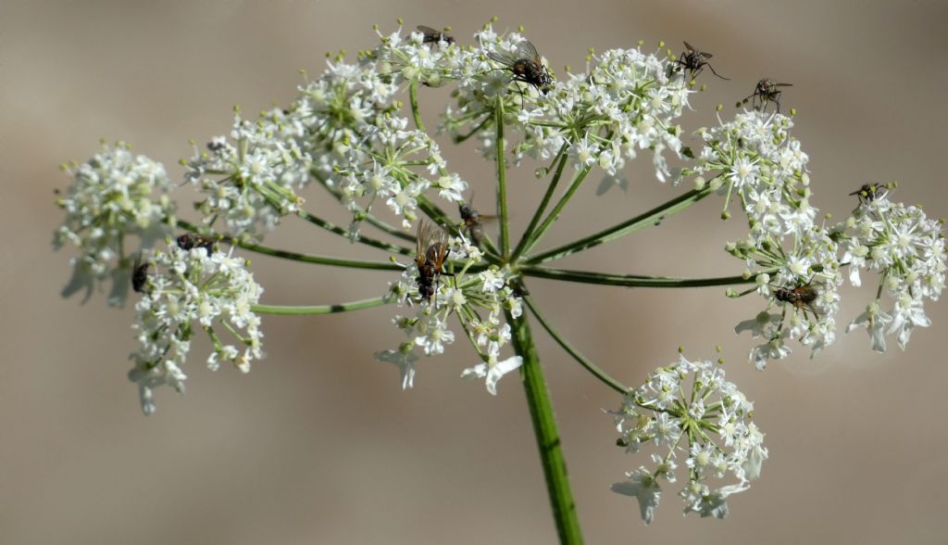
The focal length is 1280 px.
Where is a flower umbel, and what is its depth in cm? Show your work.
Pixel: (192, 310)
Endpoints: (139, 387), (237, 259)
Apparent size = √((237 - 139)² + (387 - 259)²) = 161 px
Actual size ≈ 1.8 cm
Depth = focal length × actual size / apparent size = 1280 × 1.8 / 161 = 14.3 cm
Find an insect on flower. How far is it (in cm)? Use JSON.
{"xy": [430, 258], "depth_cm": 13.8}
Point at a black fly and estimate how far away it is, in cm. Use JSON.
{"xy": [525, 66], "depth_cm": 14.8}
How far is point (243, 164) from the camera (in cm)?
14.4
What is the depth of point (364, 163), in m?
0.148
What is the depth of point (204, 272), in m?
0.139
